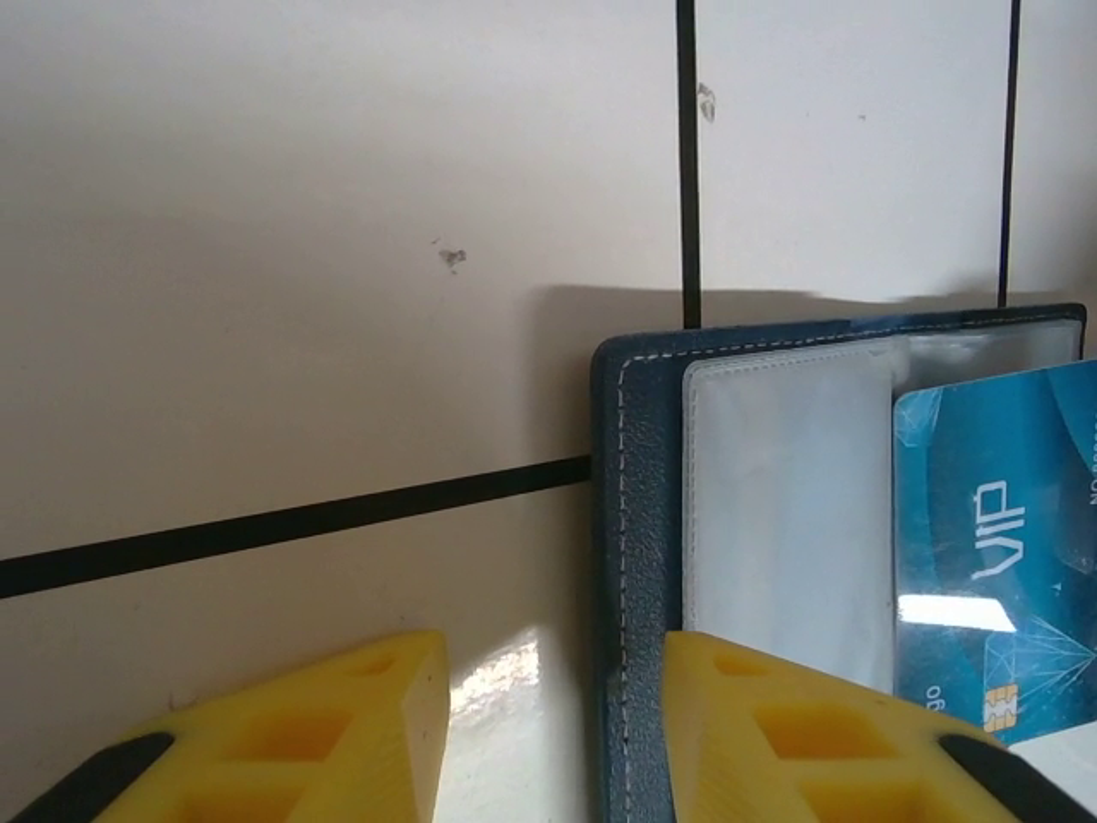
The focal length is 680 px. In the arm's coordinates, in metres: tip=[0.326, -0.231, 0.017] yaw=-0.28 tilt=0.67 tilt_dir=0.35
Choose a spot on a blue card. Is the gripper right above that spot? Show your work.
Blue card: at (1003, 534)
Spot straight below the gripper: (524, 641)
Gap right in the picture ≈ 0.100 m
Gap up in the picture ≈ 0.007 m
Picture right, in the arm's axes = (cos(yaw), sin(yaw)) = (cos(-0.28), sin(-0.28)) = (0.961, -0.276)
Picture up, in the arm's axes = (-sin(yaw), cos(yaw)) = (0.276, 0.961)
Move = gap right * picture right + gap up * picture up = 0.100 * (0.961, -0.276) + 0.007 * (0.276, 0.961) = (0.098, -0.021) m
New position = tip + move = (0.326, -0.231) + (0.098, -0.021) = (0.424, -0.252) m
Distance to move = sqrt(0.098^2 + (-0.021)^2) = 0.100 m
Lined up (within 0.02 m)? 0.100 >= 0.02, so no
